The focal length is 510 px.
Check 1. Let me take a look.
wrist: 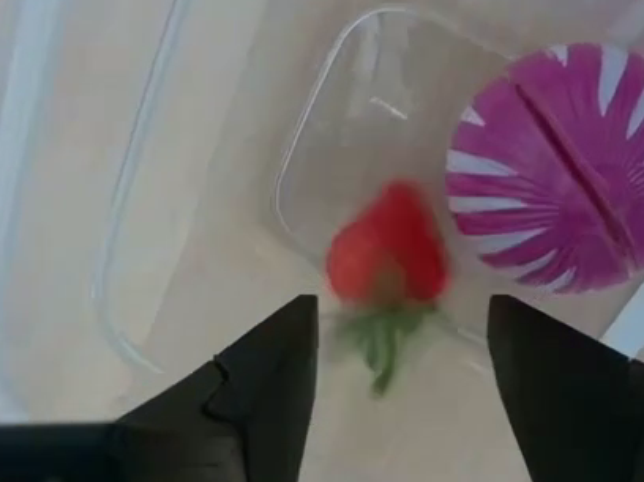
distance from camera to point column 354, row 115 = 0.144 m
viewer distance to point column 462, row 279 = 0.153 m
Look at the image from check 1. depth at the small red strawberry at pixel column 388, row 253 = 0.139 m
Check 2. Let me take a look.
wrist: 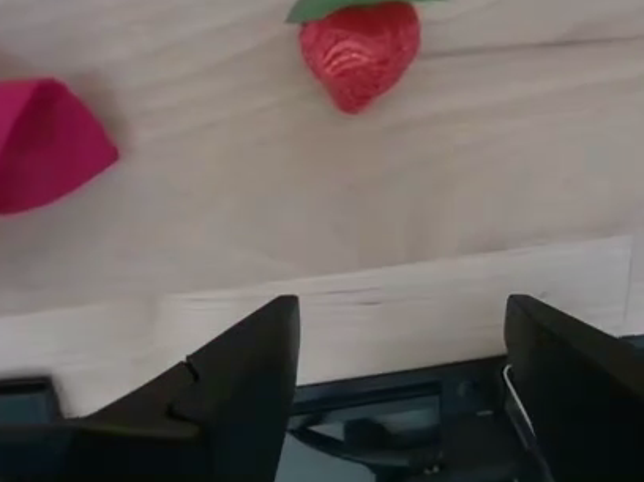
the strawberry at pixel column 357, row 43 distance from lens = 0.124 m
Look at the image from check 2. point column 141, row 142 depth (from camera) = 0.159 m
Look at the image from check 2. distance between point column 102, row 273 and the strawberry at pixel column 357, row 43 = 0.112 m
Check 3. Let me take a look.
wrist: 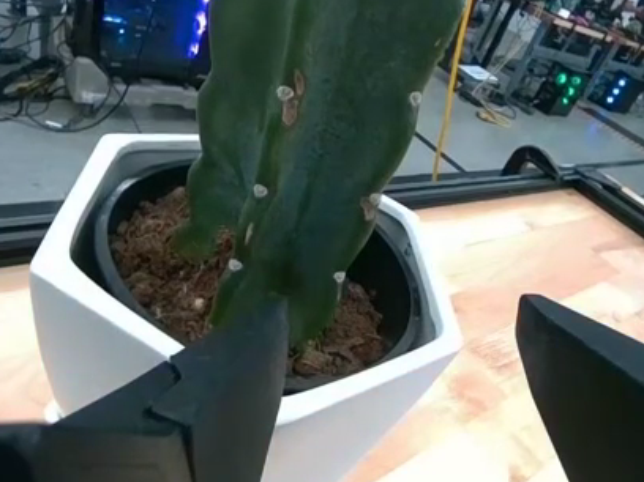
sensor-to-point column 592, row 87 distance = 4.736 m
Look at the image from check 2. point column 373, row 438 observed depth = 0.192 m
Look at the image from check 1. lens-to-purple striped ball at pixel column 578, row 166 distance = 0.092 m
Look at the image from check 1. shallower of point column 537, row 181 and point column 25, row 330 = Point column 537, row 181
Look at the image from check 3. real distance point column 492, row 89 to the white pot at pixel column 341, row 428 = 4.791 m
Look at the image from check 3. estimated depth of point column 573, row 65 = 4.485 m
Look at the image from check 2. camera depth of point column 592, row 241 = 0.178 m
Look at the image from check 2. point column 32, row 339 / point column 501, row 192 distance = 0.167 m
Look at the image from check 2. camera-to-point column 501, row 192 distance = 0.170 m
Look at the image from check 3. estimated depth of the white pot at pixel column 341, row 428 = 0.154 m
